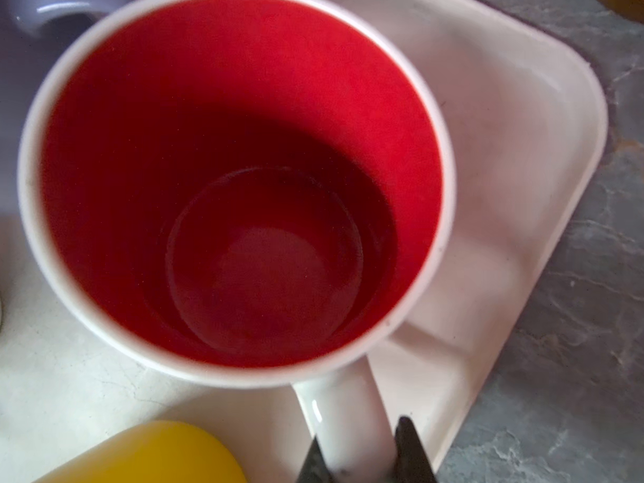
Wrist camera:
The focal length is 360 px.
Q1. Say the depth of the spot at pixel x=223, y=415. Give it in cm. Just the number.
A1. 16.7

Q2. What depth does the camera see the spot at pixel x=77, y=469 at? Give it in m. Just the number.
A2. 0.123

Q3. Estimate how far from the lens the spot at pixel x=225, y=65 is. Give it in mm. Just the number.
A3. 85

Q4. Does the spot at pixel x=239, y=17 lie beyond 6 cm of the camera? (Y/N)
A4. Y

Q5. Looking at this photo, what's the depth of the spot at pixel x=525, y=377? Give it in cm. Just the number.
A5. 14.2

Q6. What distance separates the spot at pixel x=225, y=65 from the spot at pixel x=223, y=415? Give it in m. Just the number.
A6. 0.140

